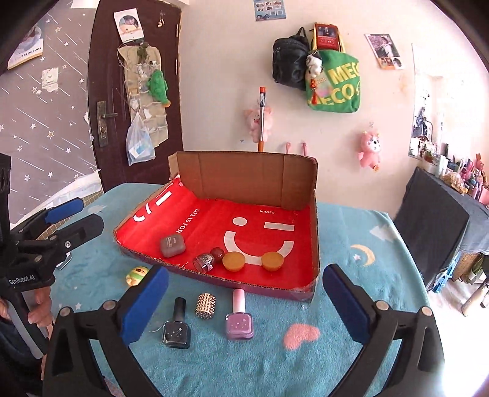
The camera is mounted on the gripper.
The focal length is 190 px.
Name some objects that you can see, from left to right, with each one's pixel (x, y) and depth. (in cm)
1. small yellow toy: [134, 278], 24.4 cm
2. green plush toy: [157, 85], 88.3 cm
3. black nail polish bottle: [177, 334], 18.6 cm
4. gold studded cylinder: [205, 305], 22.3 cm
5. dark red ball: [218, 253], 30.4 cm
6. purple nail polish bottle: [239, 325], 20.3 cm
7. pink plush toy: [252, 116], 110.2 cm
8. red cardboard box: [262, 206], 46.9 cm
9. green tote bag: [336, 89], 76.3 cm
10. pink plush toy: [370, 147], 91.1 cm

